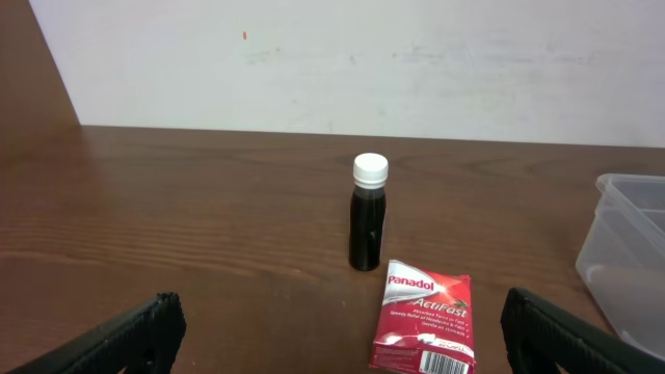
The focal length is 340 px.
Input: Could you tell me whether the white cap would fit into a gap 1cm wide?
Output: No.
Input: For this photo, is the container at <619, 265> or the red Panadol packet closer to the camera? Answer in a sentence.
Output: Of the container at <619, 265> and the red Panadol packet, the lower depth value goes to the red Panadol packet.
